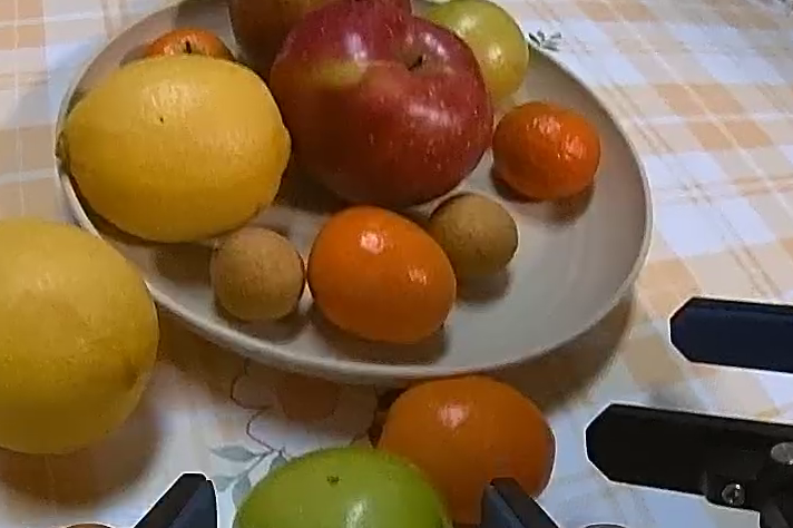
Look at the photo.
After a horizontal flip of the picture, which one should I tell a viewer is the leftmost, the mandarin at x=472, y=434 or the lemon?
Answer: the mandarin
A horizontal scan of the image sees the lemon before the mandarin at x=472, y=434. At which edge, right or left, does the scan finish?
Answer: right
If you scatter-plot the objects' pixel coordinates on matplotlib's default y-up axes without inverting them, which of the mandarin at x=472, y=434 or the lemon is plotted higher?
Answer: the mandarin
